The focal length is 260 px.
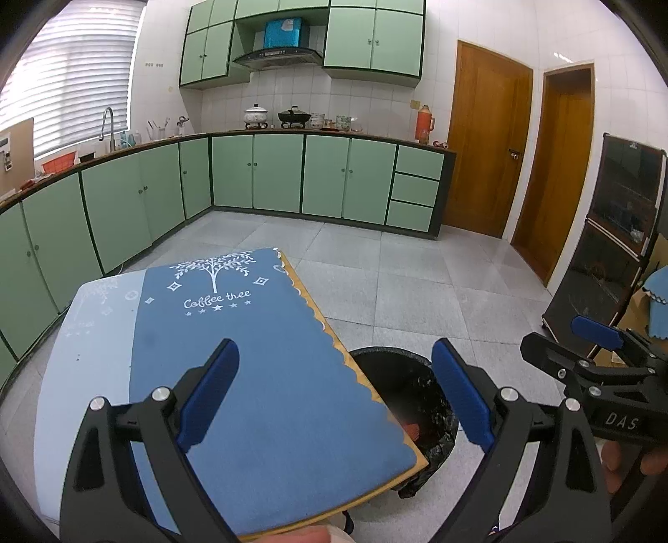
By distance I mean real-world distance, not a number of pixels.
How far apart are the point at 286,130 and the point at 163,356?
79.51 inches

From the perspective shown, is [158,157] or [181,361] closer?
[181,361]

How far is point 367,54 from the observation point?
1475 millimetres

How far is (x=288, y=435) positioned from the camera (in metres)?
0.254

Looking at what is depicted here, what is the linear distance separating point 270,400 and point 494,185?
2.844 meters

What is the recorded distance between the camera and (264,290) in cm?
48.5

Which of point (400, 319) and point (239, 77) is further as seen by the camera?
point (239, 77)

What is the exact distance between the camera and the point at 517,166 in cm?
205.9

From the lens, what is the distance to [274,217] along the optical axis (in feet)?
7.350

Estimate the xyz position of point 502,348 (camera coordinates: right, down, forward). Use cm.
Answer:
(84.4, 37.6, 107.3)

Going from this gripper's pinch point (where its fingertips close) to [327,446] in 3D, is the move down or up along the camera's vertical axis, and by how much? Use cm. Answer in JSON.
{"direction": "down", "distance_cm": 16.2}

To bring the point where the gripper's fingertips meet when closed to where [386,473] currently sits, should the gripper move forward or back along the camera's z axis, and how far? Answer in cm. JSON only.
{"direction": "forward", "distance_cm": 8.9}

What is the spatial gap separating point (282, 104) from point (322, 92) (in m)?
0.429

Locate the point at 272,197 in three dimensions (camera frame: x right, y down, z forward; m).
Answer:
(-0.571, -0.687, 2.188)

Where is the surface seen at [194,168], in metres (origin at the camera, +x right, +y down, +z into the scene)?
(-1.254, -0.933, 1.885)

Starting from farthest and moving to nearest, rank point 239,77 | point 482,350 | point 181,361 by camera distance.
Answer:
point 239,77 > point 482,350 > point 181,361

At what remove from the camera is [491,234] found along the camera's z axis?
2.515m

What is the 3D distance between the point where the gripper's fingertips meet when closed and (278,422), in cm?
20.9

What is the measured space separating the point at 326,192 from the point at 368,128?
851mm

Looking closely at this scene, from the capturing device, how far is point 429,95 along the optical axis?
6.285ft

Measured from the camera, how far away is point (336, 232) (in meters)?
2.058

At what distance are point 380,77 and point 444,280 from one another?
1814mm

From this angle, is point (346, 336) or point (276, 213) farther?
point (276, 213)

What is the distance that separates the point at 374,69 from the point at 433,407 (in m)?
2.202

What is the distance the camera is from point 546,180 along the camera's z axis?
1877 millimetres

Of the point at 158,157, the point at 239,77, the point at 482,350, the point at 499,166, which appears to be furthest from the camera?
the point at 499,166

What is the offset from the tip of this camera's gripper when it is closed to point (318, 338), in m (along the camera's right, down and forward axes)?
(-0.028, 0.068, 0.270)
